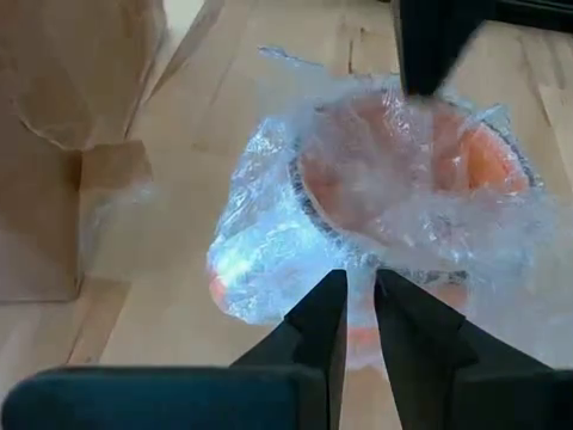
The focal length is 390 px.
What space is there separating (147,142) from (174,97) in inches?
1.99

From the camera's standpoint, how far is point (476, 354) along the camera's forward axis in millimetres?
58

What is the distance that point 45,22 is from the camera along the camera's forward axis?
0.599 feet

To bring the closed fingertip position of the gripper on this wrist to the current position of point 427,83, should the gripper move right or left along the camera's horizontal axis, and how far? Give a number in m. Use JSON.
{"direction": "right", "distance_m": 0.029}

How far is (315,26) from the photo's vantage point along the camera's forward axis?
0.375 meters

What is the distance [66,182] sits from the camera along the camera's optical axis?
0.678 feet

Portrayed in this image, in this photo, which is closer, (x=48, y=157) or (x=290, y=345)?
(x=290, y=345)

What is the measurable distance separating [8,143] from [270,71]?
214 mm

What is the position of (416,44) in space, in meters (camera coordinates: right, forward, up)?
(0.043, 0.124, 0.056)

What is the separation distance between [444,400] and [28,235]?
188 millimetres

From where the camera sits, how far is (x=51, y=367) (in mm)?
202

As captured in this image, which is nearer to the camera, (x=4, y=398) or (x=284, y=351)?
(x=284, y=351)

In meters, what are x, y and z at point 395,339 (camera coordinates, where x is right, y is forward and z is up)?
(0.024, 0.084, -0.028)

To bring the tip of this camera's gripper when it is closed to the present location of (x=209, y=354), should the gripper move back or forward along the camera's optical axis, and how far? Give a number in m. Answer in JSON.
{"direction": "forward", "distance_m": 0.091}

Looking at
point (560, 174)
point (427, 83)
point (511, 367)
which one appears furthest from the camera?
point (560, 174)

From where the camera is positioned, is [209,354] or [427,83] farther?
[209,354]

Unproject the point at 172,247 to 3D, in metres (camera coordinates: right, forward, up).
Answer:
(-0.066, 0.233, -0.019)

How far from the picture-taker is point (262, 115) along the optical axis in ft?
0.984

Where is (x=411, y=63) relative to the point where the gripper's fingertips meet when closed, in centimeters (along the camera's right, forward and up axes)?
(2.1, 2.2, 7.2)

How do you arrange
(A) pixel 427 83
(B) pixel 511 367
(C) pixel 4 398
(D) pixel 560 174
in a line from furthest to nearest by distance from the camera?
(D) pixel 560 174, (C) pixel 4 398, (A) pixel 427 83, (B) pixel 511 367

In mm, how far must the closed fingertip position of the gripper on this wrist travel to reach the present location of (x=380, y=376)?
108

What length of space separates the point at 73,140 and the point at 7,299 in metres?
0.087

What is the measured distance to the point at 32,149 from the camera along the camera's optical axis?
0.592 feet

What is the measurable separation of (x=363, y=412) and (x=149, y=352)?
109mm

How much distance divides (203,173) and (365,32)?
0.228 m

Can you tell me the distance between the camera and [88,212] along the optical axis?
0.247m

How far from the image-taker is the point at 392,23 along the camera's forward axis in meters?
0.385
